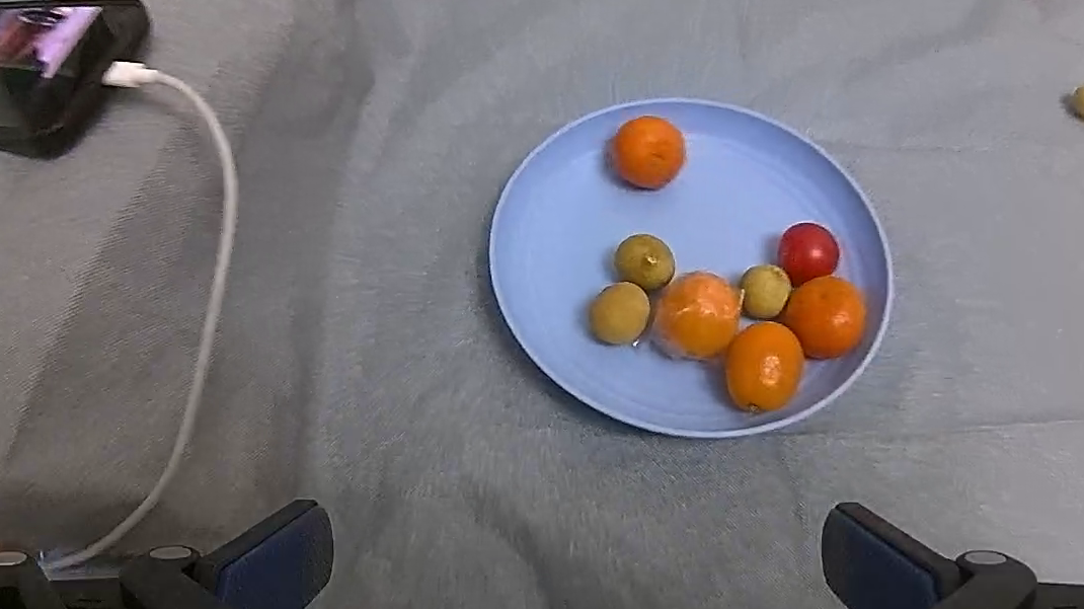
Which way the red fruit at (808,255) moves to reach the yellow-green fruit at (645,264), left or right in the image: left.
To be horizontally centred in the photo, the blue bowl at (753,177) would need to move left.
